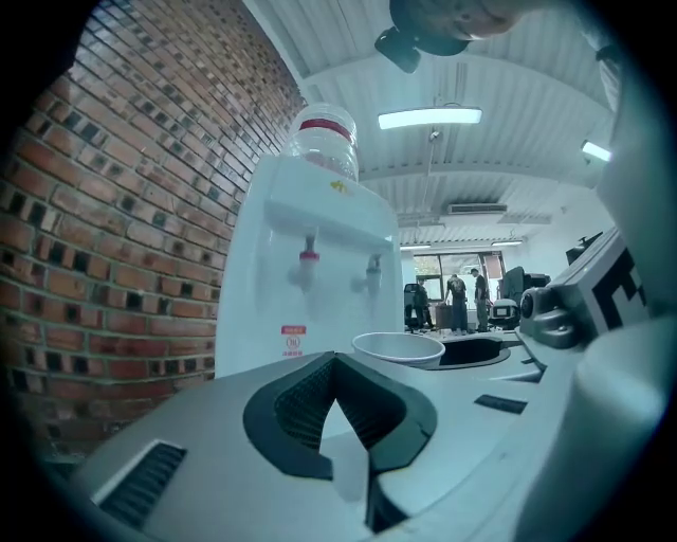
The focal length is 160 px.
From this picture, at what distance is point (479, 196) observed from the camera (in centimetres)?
257.7

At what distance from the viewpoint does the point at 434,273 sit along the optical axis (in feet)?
15.319

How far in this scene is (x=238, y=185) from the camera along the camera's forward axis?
0.566m

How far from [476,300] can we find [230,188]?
4.978 m

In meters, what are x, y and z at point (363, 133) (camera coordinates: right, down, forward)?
(0.338, -1.832, 1.805)

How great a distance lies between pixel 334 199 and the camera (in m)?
0.243

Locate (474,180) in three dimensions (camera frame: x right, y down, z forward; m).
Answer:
(2.540, -1.624, 2.231)

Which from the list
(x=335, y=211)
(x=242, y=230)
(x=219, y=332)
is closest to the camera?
(x=219, y=332)

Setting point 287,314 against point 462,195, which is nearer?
point 287,314

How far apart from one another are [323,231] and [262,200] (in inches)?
3.86

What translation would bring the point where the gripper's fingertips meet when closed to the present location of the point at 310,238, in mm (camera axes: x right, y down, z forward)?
(-42, -87, 78)

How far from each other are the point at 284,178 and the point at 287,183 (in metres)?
0.010

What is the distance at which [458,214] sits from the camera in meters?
2.838

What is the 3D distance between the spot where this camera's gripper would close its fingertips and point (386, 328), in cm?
19.1

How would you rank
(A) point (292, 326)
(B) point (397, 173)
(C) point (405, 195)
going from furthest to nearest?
(C) point (405, 195), (B) point (397, 173), (A) point (292, 326)

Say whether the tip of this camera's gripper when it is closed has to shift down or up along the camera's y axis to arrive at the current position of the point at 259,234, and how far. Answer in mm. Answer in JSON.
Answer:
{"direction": "up", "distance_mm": 93}

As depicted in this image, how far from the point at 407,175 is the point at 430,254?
3.301 metres

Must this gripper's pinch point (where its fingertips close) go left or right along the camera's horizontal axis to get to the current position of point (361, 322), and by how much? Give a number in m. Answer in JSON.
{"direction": "right", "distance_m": 0.030}

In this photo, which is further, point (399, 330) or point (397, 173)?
point (397, 173)

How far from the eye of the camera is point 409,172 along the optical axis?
2.239m

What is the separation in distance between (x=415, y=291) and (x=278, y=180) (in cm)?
320.6

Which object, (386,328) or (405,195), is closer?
(386,328)

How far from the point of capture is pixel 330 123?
1.157ft

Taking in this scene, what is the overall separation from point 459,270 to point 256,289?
19.192 ft

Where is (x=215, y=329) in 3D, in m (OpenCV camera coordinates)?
(-0.434, 0.221, 0.458)

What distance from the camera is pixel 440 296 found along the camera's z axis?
4508 millimetres

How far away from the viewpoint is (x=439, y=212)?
313.2cm
